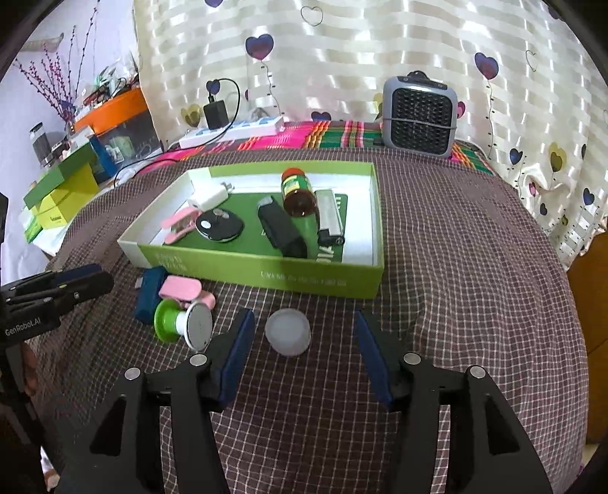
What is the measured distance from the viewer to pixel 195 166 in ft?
1.154

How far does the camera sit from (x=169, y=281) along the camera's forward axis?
0.166m

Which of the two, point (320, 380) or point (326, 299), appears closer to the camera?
point (320, 380)

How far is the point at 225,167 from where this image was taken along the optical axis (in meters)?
0.266

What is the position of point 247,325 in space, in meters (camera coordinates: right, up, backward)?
(-0.025, -0.032, -0.102)

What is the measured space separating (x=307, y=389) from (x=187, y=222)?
19.6 cm

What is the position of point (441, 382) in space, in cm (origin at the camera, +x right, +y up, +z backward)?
(4.8, -4.4, -6.1)

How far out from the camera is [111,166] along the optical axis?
47.2 centimetres

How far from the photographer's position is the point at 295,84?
42.0 centimetres

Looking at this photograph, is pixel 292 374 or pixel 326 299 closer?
pixel 292 374

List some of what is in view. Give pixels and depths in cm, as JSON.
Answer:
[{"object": "silver lighter", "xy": [330, 216], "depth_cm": 20.9}, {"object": "grey fan heater", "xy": [418, 117], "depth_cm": 26.9}, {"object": "white cap", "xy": [288, 331], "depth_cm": 13.4}, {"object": "brown bottle", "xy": [298, 187], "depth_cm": 20.8}, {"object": "black block", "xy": [281, 227], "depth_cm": 18.0}]

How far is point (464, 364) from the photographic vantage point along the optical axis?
0.372ft

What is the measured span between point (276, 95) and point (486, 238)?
1.667 ft

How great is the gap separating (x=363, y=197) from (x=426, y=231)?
0.252 feet

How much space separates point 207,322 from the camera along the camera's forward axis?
0.489 feet

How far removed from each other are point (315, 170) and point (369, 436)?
0.247 m

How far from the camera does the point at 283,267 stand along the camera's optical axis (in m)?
0.150

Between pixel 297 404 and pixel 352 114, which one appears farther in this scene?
pixel 352 114
